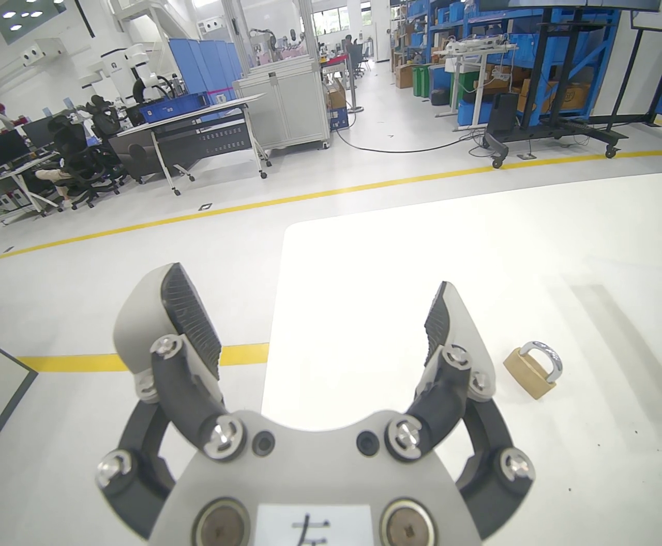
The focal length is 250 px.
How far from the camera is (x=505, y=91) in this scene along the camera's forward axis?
2.363 m

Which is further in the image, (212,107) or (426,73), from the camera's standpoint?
(426,73)

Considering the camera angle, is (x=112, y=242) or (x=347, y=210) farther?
(x=112, y=242)

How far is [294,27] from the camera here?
8.455ft

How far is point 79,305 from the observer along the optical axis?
5.741 feet

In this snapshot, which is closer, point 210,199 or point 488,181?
point 488,181

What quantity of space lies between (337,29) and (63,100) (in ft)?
19.697

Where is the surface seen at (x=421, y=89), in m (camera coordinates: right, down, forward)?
(1.783, -3.335, 4.286)

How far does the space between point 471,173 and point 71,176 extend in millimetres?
4998

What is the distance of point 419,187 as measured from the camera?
6.640 feet

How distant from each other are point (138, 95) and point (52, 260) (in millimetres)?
2399

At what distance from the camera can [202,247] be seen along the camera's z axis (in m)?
1.986

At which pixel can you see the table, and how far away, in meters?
(466,249), 0.398 meters

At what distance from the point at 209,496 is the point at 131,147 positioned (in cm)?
448.4

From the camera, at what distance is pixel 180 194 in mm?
2921

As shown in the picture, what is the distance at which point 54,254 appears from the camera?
2.463 meters

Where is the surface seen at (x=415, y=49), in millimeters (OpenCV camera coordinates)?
(1876, -4526, 4690)

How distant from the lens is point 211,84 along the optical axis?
19.166 ft
